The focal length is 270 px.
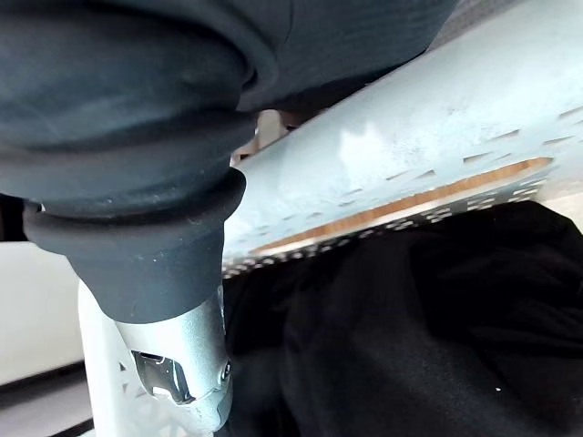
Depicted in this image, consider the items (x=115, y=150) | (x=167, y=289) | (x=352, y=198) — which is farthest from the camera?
(x=352, y=198)

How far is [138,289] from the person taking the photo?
68mm

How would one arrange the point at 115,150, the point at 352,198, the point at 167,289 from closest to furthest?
1. the point at 115,150
2. the point at 167,289
3. the point at 352,198

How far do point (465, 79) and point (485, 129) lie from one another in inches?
0.61

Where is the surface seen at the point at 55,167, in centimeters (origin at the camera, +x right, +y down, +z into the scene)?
(-3.6, -1.0, 4.3)

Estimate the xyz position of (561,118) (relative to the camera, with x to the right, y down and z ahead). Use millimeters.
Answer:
(68, -27, 66)

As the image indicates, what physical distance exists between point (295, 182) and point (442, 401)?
0.326ft

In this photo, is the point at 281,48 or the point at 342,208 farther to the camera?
the point at 342,208

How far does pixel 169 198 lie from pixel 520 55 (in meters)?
0.080

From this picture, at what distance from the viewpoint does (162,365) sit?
0.289 feet

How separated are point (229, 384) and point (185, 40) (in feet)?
0.378

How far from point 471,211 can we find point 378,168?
112mm

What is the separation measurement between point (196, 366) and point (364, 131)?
0.091 metres

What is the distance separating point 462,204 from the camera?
14.4 centimetres

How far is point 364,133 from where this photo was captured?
80 millimetres

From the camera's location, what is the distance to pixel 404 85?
70mm

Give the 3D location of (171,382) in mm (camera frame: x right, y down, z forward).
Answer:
(-37, 51, 92)

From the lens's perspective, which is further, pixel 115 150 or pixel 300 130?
pixel 300 130

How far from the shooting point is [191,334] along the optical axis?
0.085m

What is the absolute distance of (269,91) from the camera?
0.066 m

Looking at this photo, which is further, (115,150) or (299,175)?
(299,175)

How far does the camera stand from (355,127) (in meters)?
0.080

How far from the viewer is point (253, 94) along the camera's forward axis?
2.47 inches
